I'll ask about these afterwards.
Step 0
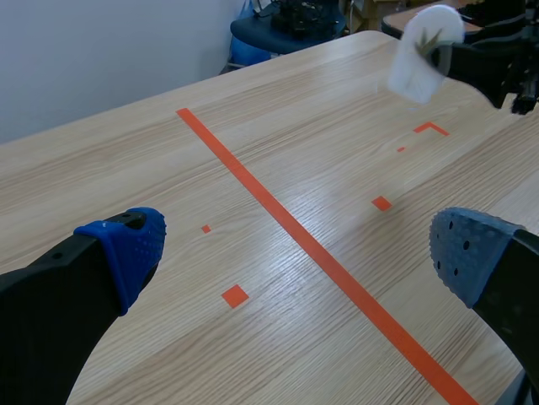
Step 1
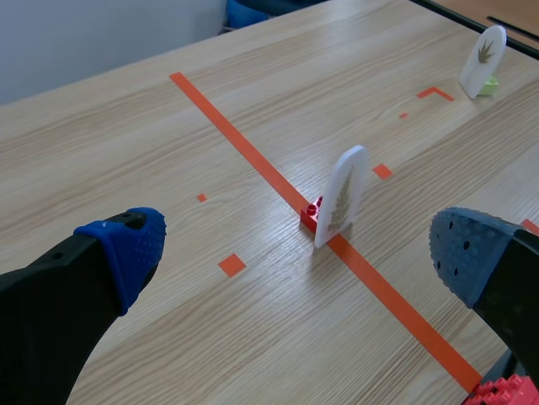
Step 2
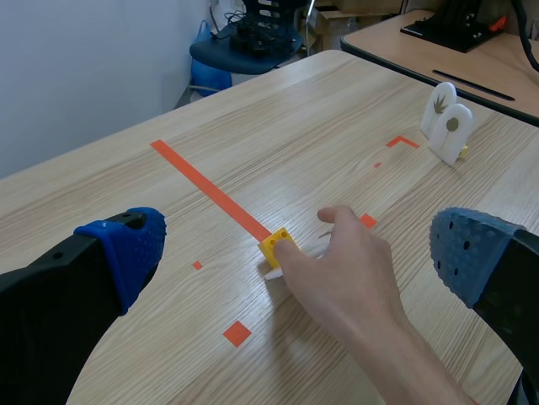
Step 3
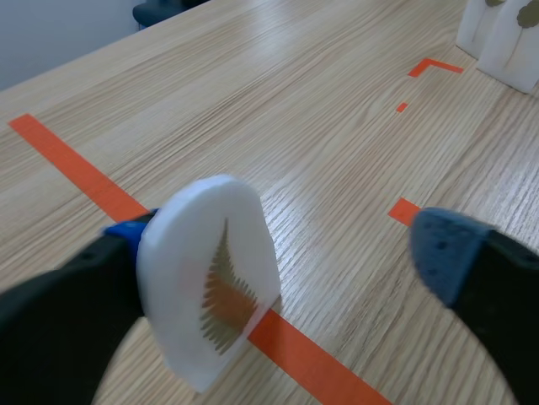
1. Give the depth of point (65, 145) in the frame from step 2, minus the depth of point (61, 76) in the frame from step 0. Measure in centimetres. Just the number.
14.3
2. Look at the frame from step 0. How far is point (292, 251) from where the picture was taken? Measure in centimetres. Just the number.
36.2
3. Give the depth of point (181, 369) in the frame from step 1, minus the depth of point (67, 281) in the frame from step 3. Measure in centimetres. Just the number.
19.5
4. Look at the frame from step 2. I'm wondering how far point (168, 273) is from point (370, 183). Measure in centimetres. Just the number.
29.8
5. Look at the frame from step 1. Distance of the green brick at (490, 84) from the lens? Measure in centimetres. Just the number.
48.6
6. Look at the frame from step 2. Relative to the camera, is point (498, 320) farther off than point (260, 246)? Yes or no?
no
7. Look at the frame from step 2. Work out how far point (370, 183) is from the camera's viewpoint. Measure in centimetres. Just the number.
47.2
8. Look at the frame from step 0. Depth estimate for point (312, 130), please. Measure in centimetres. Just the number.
50.7
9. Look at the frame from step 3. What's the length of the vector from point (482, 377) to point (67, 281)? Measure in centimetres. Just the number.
17.3
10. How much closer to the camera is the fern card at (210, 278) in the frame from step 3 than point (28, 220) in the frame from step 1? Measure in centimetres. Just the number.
22.6
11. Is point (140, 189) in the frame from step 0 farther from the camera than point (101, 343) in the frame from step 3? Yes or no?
yes
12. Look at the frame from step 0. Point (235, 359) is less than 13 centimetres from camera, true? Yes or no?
no
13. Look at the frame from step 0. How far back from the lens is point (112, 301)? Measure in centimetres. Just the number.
9.3
